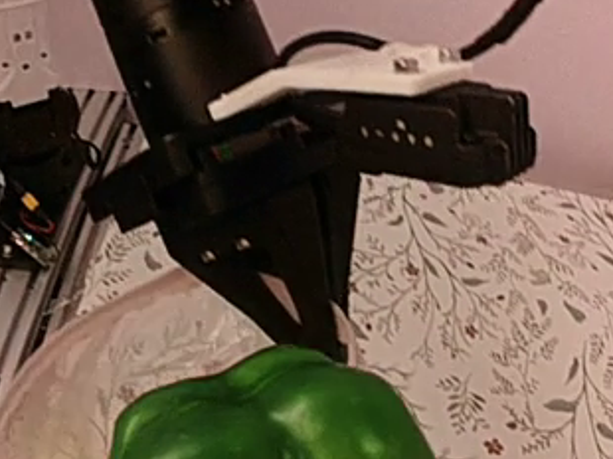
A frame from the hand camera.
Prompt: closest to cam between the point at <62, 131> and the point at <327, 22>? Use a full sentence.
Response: Of the point at <62, 131> and the point at <327, 22>, the camera is closer to the point at <62, 131>.

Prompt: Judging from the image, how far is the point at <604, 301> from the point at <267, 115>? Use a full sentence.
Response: In the real scene, the point at <604, 301> and the point at <267, 115> are separated by 60 centimeters, point to point.

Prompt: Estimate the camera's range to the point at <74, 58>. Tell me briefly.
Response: The scene depth at the point at <74, 58> is 81 centimeters.

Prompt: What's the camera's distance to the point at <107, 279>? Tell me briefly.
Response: The point at <107, 279> sits 61 centimeters from the camera.

